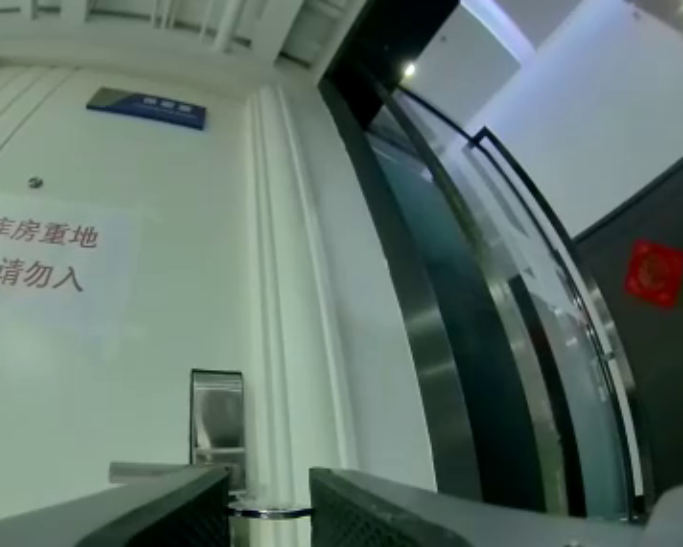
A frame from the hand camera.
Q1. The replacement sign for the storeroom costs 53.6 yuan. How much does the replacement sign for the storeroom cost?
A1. The replacement sign costs 53.6 yuan.

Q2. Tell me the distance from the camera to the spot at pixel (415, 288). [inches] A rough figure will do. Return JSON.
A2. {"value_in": 22}

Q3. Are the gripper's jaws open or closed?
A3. They are open.

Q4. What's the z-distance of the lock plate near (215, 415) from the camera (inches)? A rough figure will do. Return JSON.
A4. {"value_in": 12}

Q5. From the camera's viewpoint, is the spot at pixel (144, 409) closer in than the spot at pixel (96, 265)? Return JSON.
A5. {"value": true}

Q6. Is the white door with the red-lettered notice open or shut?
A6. The white door is shut.

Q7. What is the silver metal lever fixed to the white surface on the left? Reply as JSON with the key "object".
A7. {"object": "door handle"}

